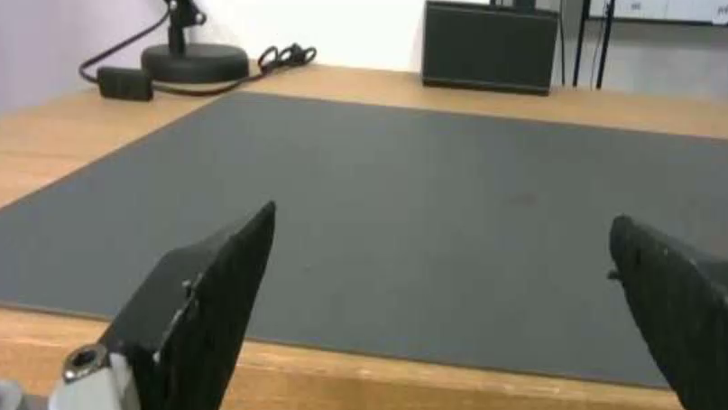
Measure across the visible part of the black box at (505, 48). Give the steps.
True span ≈ 20.0 cm
Opposite edges: (423, 42), (554, 52)
Apparent span = √((554 − 423)² + (52 − 42)²) = 131 px
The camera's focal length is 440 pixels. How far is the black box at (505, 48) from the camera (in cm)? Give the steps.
Distance from the camera = focal length × true span ÷ apparent span = 440 × 20.0 ÷ 131 = 67.2 cm
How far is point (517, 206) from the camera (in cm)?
33.3
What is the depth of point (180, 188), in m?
0.32
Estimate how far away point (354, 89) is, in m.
0.63
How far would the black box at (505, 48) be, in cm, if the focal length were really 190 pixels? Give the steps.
Distance from the camera = focal length × true span ÷ apparent span = 190 × 20.0 ÷ 131 = 29.0 cm
